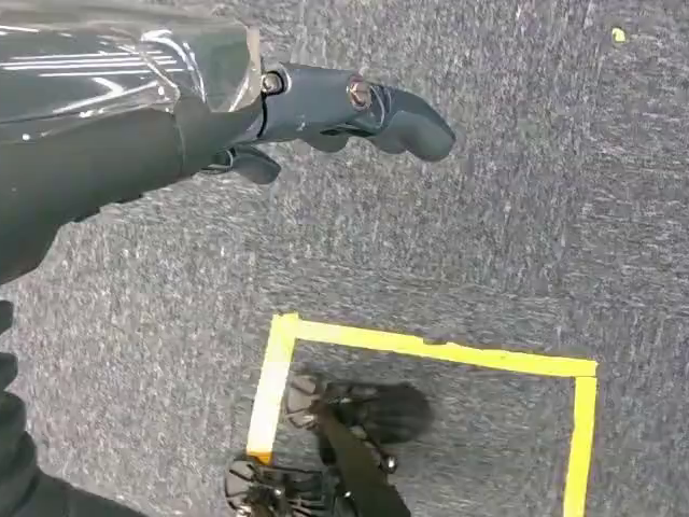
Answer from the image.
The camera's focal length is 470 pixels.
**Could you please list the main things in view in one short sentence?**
I can see a dark robotic hand and arm with a clear plastic cover, yellow tape, a tiny yellow scrap, and some dark mechanical parts on a grey carpet.

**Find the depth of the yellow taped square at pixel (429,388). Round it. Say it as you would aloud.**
forty centimetres

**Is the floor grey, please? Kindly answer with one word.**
Yes

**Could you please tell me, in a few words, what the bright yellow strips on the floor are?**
Strips of yellow tape

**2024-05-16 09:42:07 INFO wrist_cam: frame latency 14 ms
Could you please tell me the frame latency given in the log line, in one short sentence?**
The frame latency is 14 ms.

